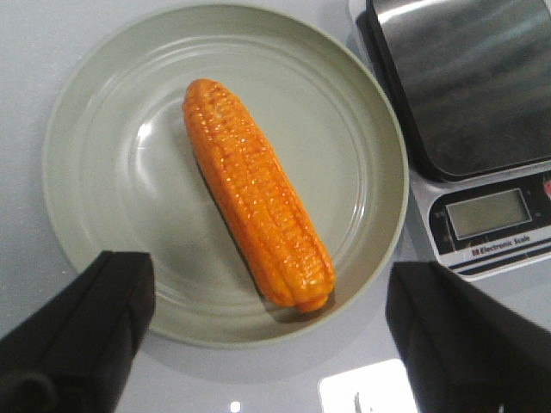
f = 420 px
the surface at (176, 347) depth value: 9.0 inches
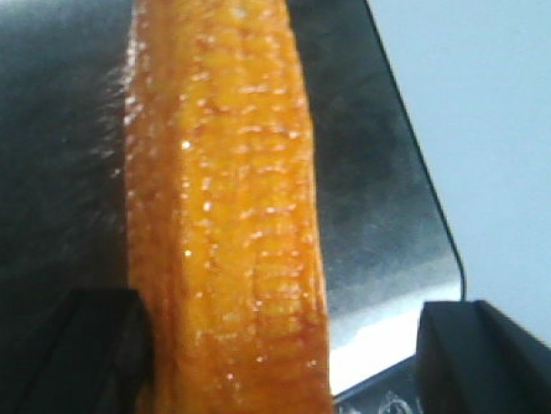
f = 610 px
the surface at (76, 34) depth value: 6.2 inches
